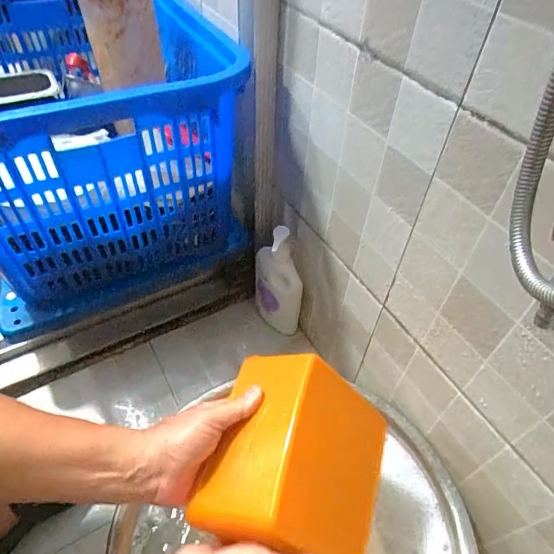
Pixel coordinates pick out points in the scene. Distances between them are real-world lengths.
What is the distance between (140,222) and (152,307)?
0.291 metres

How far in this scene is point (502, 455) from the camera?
0.492 metres

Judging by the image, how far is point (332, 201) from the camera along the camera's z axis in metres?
0.610

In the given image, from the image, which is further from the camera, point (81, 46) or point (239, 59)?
point (81, 46)

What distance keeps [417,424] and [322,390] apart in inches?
9.42

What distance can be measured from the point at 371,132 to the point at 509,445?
0.394m

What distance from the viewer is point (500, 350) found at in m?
0.442

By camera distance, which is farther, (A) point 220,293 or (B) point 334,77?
(A) point 220,293

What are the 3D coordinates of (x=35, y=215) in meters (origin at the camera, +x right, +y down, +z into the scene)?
(-0.331, -0.084, 0.579)

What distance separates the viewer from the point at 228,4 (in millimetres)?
703

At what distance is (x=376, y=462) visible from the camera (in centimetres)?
44.8

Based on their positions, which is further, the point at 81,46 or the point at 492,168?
the point at 81,46

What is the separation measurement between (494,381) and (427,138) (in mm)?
273

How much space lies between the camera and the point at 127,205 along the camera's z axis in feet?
2.035

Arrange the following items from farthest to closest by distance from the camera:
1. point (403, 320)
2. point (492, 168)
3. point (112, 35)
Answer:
point (112, 35)
point (403, 320)
point (492, 168)

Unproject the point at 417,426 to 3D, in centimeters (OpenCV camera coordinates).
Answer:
(20.4, 21.9, 61.6)

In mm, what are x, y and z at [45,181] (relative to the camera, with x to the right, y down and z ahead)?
(-301, -124, 550)

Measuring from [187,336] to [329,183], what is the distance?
0.461 metres

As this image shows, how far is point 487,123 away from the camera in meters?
0.373

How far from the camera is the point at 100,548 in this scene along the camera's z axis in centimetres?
64.9

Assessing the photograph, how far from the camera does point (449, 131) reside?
1.344ft

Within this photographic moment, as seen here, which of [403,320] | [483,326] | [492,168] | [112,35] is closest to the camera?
[492,168]

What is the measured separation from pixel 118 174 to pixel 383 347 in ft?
1.494
